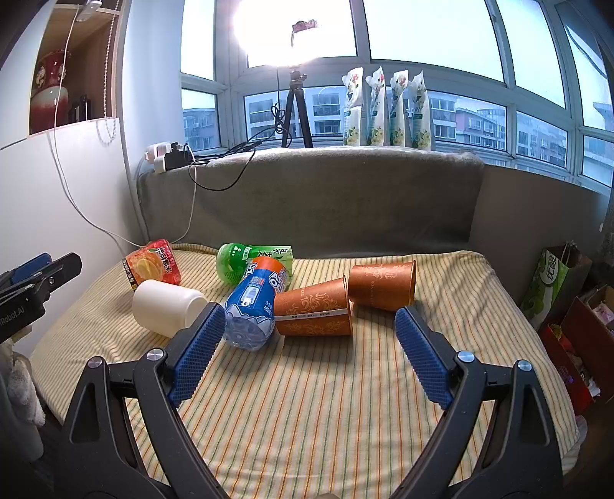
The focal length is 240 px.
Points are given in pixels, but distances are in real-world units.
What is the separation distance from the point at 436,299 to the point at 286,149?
0.394 meters

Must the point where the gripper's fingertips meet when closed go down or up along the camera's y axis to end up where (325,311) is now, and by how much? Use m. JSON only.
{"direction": "down", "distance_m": 0.035}

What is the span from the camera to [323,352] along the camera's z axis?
248 millimetres

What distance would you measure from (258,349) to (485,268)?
39.8 cm

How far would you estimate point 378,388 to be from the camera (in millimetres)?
196

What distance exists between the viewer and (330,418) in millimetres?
171

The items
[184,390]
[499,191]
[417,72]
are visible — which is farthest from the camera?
[417,72]

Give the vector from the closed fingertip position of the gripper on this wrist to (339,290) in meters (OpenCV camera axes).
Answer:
(0.033, 0.014, 0.119)

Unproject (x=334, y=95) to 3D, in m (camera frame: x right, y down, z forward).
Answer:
(0.136, -0.770, 1.056)

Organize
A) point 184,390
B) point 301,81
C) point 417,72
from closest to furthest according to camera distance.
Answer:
point 184,390
point 301,81
point 417,72

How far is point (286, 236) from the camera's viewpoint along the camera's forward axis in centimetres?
49.9

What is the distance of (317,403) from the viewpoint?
7.39 inches

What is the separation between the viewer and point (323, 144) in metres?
1.154

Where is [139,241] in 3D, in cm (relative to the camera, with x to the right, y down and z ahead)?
(-51.5, -0.6, 59.3)

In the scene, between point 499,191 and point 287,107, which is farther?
point 287,107

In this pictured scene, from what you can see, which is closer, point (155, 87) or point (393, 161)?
point (393, 161)

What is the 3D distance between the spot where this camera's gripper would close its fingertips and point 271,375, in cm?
14.5

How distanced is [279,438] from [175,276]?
1.039 ft

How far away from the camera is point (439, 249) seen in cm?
45.2

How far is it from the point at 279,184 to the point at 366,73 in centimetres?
94.6

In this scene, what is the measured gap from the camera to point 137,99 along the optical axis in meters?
0.480

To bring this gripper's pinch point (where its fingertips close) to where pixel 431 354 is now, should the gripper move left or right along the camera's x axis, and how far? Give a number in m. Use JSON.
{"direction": "right", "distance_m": 0.044}

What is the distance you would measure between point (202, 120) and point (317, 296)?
3.737ft

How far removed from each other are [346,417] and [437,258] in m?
0.320

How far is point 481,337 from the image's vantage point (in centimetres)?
22.0

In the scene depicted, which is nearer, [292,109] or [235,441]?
[235,441]

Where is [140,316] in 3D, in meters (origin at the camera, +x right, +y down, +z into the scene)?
(-0.223, 0.097, 0.247)
